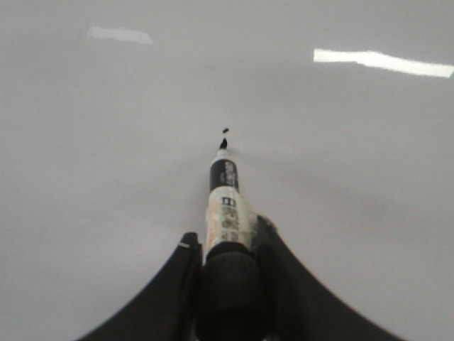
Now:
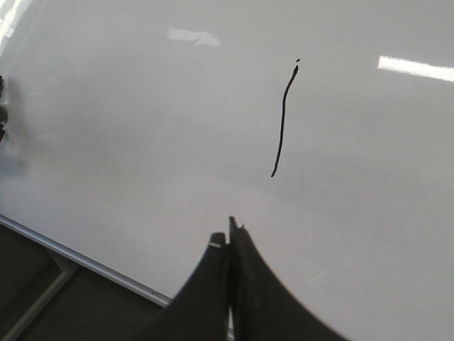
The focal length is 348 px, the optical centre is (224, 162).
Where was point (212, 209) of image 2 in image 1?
out of view
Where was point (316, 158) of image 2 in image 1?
hidden
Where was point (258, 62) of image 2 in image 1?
[153, 133]
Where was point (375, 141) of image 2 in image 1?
[357, 264]
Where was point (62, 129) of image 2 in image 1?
out of view
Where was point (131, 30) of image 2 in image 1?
out of view
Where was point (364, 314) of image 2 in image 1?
out of view
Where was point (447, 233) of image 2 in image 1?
out of view
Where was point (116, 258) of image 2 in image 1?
out of view
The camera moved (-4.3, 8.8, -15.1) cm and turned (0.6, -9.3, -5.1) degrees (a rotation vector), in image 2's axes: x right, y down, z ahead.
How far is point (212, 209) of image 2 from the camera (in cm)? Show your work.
Match in image 1: out of view, so can't triangulate
Estimated depth ~ 43.4 cm
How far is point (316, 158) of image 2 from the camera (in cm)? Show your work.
Match in image 1: hidden, so can't triangulate
Estimated depth ~ 36.3 cm
